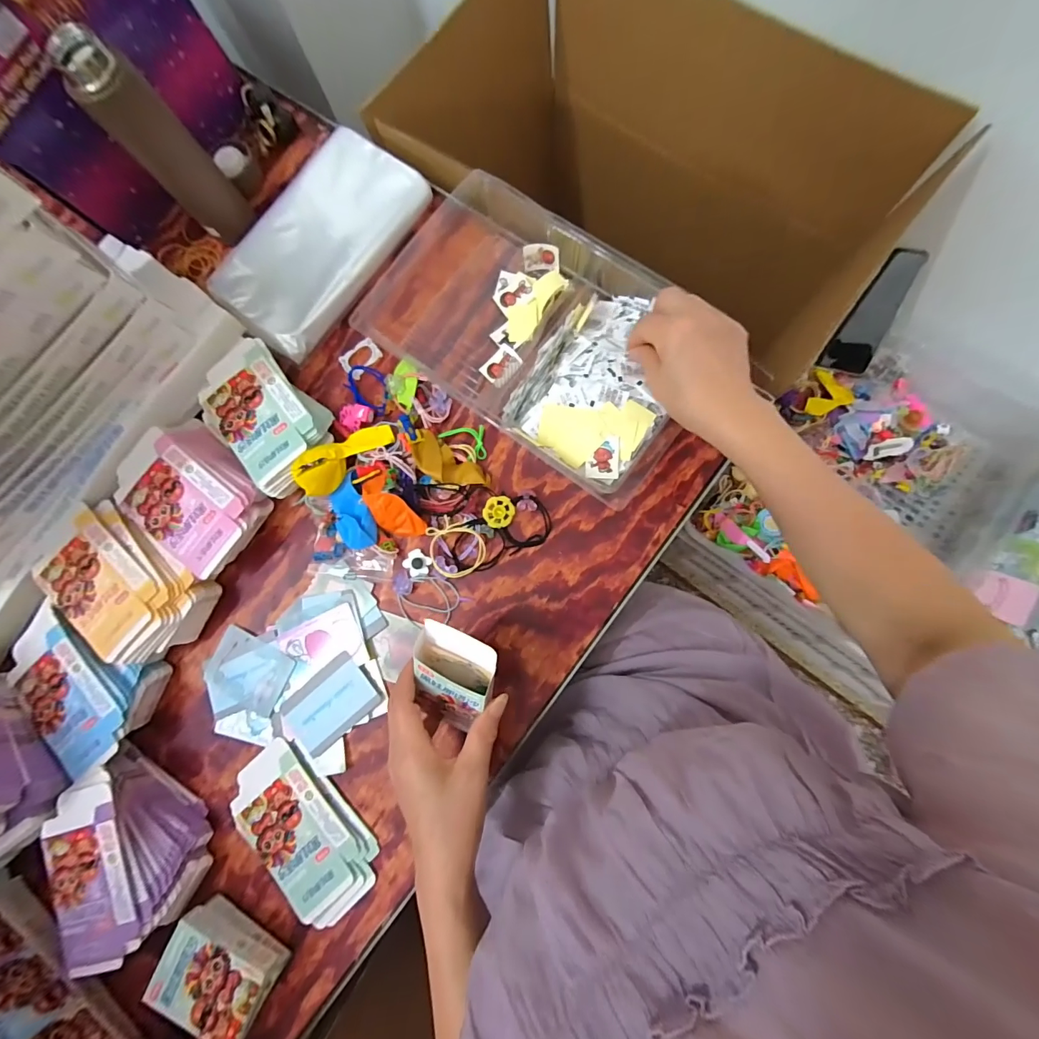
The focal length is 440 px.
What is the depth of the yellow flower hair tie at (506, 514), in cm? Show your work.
Edge pixels: (483, 522), (552, 522)
Real span ≈ 6.9 cm
Apparent span = 552 − 483 = 69 px
Distance from the camera = focal length × real span / apparent span = 440 × 6.9 / 69 = 44.0 cm
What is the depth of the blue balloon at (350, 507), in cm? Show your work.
Edge pixels: (343, 480), (375, 544)
Real span ≈ 7.4 cm
Apparent span = √((375 − 343)² + (544 − 480)²) = 72 px
Distance from the camera = focal length × real span / apparent span = 440 × 7.4 / 72 = 45.2 cm
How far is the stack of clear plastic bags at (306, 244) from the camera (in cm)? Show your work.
Edge pixels: (395, 157), (247, 330)
Real span ≈ 25.8 cm
Apparent span = √((395 − 247)² + (330 − 157)²) = 228 px
Distance from the camera = focal length × real span / apparent span = 440 × 25.8 / 228 = 49.8 cm
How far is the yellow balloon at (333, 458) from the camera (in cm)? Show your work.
Edge pixels: (305, 494), (388, 424)
Real span ≈ 11.1 cm
Apparent span = √((388 − 305)² + (494 − 424)²) = 109 px
Distance from the camera = focal length × real span / apparent span = 440 × 11.1 / 109 = 44.8 cm
